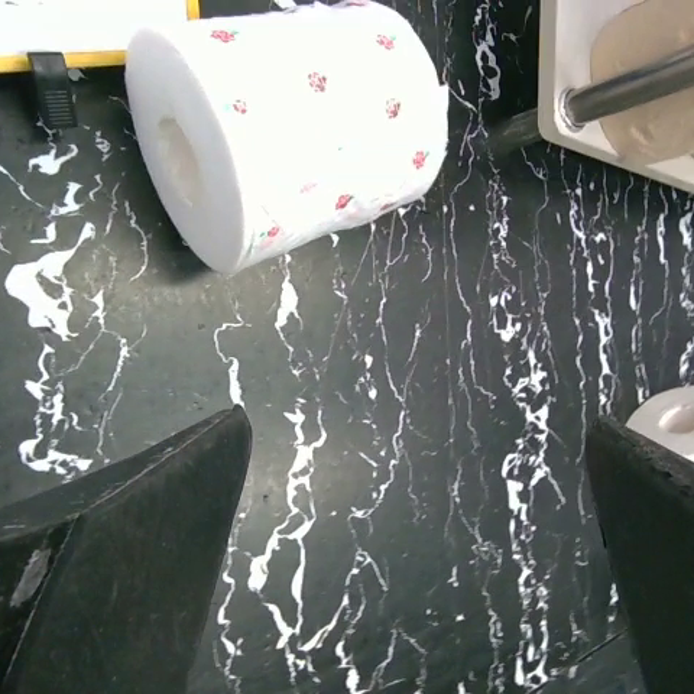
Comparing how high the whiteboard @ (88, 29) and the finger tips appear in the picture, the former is higher.
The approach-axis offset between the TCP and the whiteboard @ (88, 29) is 18.3cm.
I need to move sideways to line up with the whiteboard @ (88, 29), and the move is 14.5cm left.
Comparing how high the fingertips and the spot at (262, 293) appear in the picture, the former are lower.
